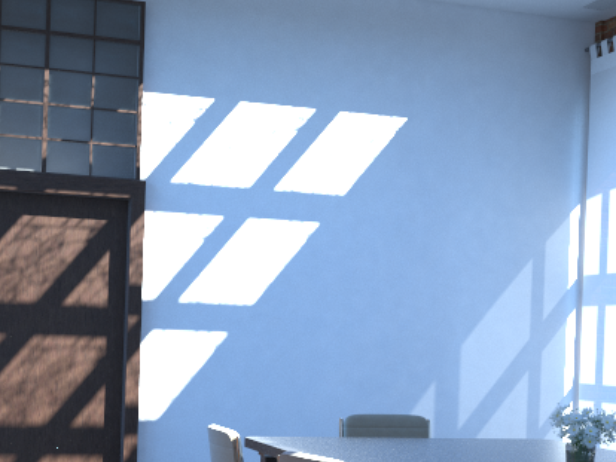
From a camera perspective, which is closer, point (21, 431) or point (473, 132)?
point (21, 431)

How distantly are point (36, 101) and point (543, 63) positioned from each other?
398 cm

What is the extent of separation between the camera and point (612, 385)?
391 inches

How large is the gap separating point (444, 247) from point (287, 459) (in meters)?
5.74

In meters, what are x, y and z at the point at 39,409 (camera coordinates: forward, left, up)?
(9.40, 1.89, -1.27)

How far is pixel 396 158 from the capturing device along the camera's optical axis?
33.6 ft

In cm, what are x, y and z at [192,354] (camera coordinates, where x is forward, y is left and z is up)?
(968, 84, -91)

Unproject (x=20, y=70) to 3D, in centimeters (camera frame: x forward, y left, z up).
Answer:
(944, 198, 109)

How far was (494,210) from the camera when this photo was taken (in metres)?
10.4

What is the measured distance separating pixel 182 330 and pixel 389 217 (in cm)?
182

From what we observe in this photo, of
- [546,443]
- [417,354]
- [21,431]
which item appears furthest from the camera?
[417,354]

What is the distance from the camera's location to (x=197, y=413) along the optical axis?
9.65 metres

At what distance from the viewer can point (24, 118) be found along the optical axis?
9.43m

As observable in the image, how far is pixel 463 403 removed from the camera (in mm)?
10253

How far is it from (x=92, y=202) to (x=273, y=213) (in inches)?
51.5

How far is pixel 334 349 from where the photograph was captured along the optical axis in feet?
32.8

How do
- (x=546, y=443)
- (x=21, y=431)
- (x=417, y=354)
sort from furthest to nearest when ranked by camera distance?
(x=417, y=354) → (x=21, y=431) → (x=546, y=443)

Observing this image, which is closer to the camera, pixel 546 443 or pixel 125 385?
pixel 546 443

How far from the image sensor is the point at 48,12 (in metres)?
9.51

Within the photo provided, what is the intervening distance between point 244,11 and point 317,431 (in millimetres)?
3167

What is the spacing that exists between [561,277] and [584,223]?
48 cm

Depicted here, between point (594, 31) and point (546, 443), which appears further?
point (594, 31)

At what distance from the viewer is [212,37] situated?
9.89 meters
